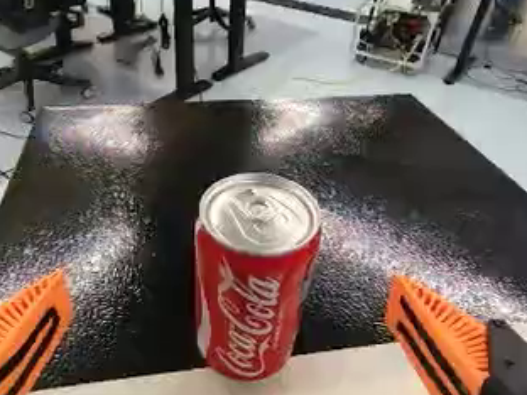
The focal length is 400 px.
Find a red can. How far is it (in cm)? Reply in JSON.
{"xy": [257, 223], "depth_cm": 17.6}
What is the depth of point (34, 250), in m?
0.310
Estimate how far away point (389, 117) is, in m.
0.488
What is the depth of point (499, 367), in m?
0.120
